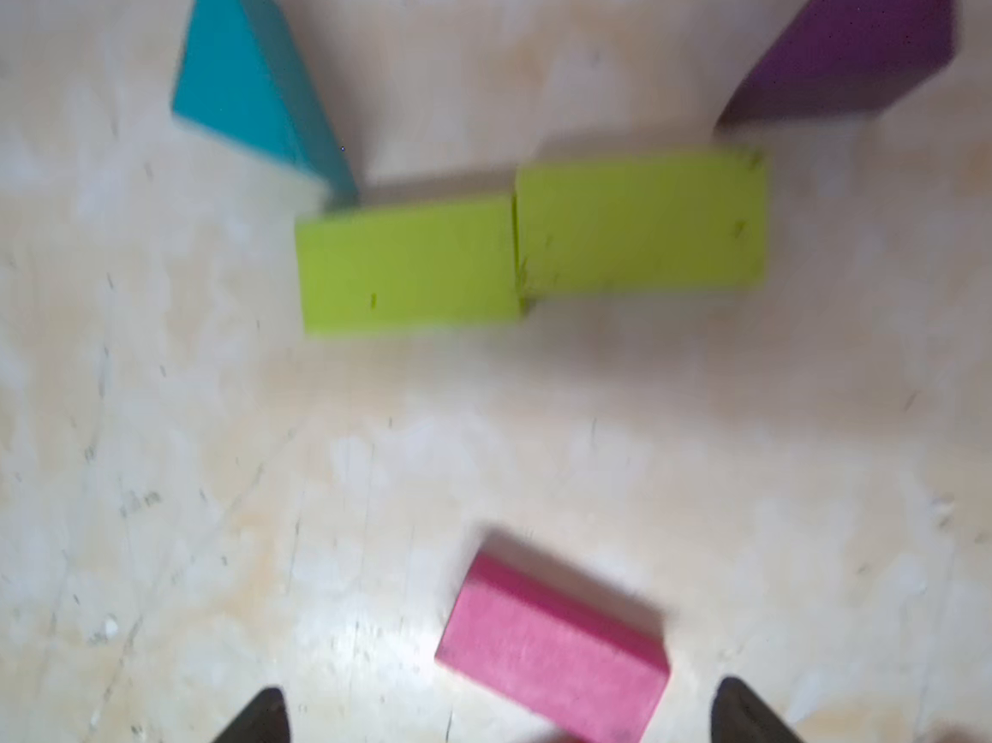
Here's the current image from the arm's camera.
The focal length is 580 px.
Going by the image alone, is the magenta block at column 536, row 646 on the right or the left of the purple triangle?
left
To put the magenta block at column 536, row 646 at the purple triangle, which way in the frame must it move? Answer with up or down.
up
